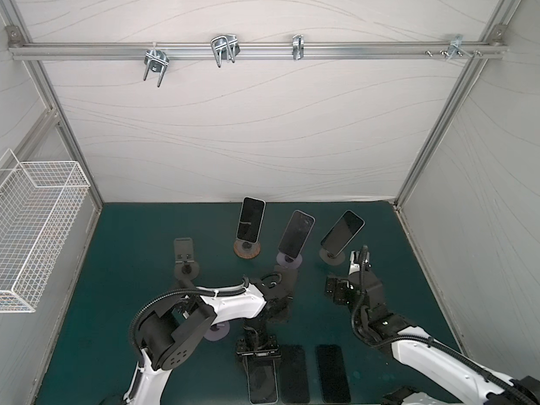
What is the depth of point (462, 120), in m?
0.957
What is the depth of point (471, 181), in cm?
90.8
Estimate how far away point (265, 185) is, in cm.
119.5
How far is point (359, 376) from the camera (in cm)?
83.5
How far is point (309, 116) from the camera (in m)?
0.983
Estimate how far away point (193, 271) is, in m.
1.050
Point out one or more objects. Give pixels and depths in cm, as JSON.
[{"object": "phone on black folding stand", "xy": [334, 384], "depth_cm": 81.6}, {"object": "phone on wooden stand", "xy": [255, 207], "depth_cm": 100.8}, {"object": "grey round stand", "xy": [186, 269], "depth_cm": 105.8}, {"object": "wooden round stand", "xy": [245, 251], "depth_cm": 110.1}, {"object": "white wire basket", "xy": [0, 249], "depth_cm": 70.1}]
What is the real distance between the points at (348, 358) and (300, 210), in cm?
44.6
